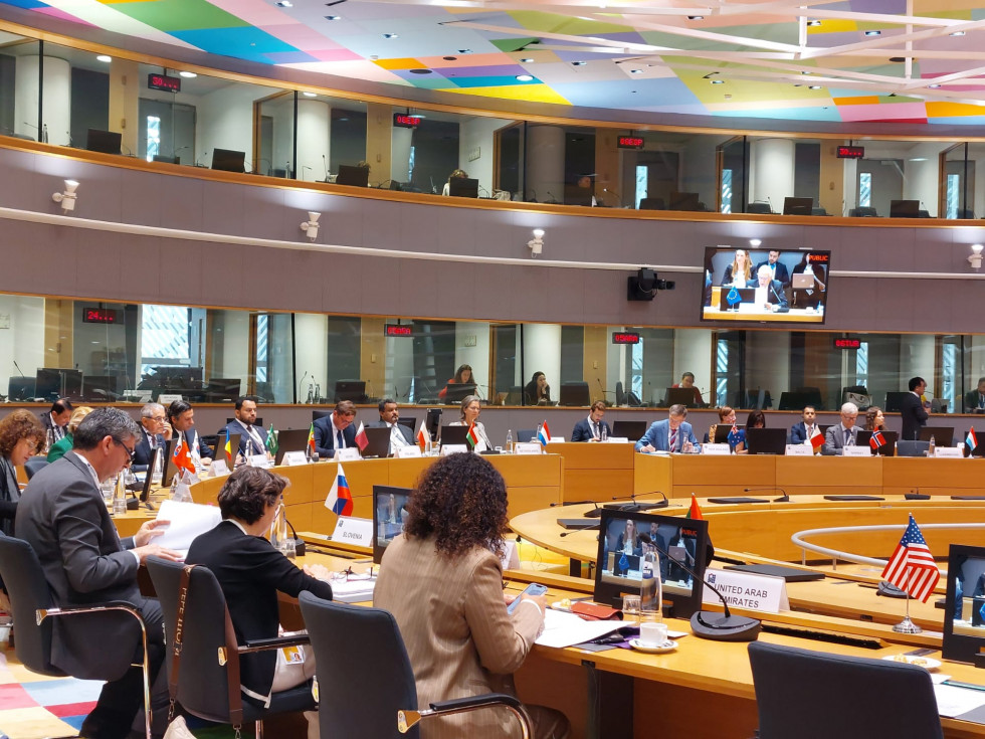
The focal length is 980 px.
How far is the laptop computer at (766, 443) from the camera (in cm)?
894.5
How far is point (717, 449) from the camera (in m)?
9.19
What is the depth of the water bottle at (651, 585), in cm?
301.6
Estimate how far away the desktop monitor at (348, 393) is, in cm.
1207.8
